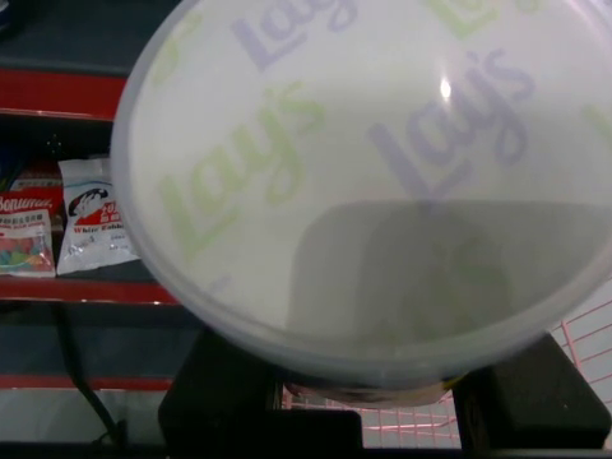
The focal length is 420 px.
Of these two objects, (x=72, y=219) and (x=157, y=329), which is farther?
(x=157, y=329)

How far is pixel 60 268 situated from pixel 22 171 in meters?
0.253

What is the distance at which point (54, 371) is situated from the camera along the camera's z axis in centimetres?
102.5

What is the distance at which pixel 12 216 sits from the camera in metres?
0.744

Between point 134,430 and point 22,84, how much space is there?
2.901ft

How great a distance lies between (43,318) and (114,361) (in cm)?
22.6

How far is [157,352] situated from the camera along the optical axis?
1038mm

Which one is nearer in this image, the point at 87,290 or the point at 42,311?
the point at 87,290

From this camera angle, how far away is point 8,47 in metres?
0.398

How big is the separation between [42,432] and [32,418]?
0.044 m

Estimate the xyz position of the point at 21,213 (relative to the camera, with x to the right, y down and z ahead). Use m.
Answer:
(-0.494, -0.028, 0.745)

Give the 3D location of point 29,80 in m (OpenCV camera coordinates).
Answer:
(-0.251, -0.135, 0.390)

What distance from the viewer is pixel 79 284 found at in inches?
28.51

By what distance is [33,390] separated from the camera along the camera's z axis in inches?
41.59

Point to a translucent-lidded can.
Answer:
(390,179)

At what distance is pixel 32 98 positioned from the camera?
39.7cm

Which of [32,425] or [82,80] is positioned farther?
[32,425]

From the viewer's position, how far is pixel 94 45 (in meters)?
0.411
